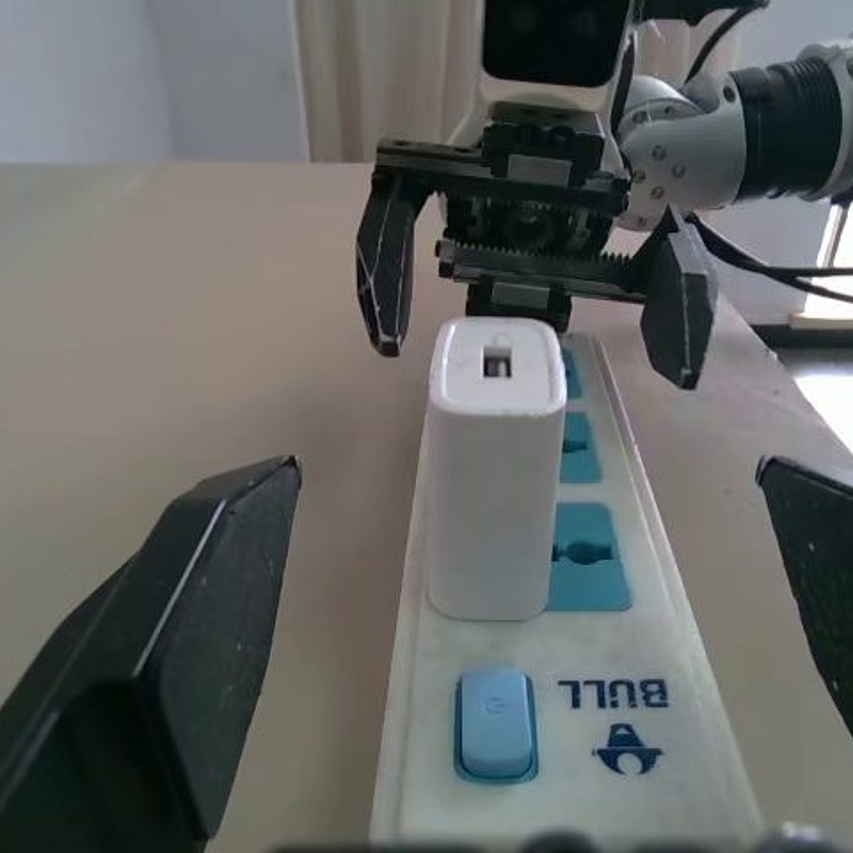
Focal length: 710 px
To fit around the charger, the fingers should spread 0.02 metres.
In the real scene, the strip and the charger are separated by 0.04 metres, point to point.
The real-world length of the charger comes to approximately 0.06 metres.
